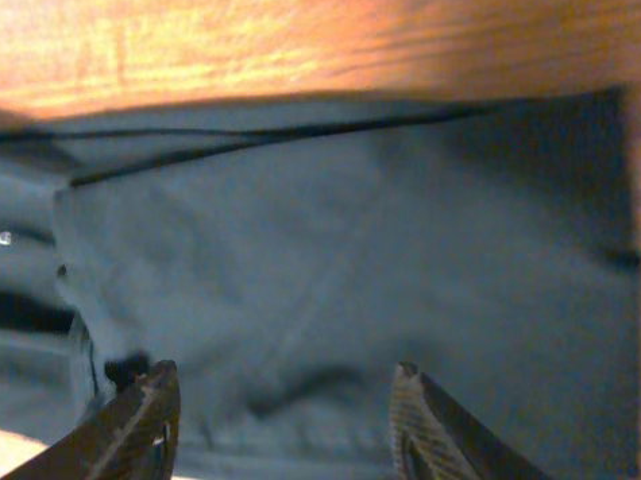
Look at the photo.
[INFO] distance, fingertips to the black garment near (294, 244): 10.1 cm
